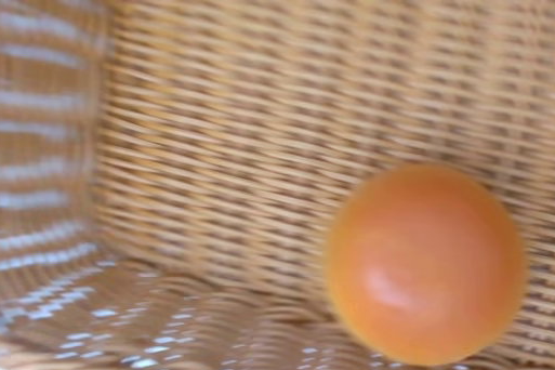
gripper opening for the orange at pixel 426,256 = 6.9 cm.
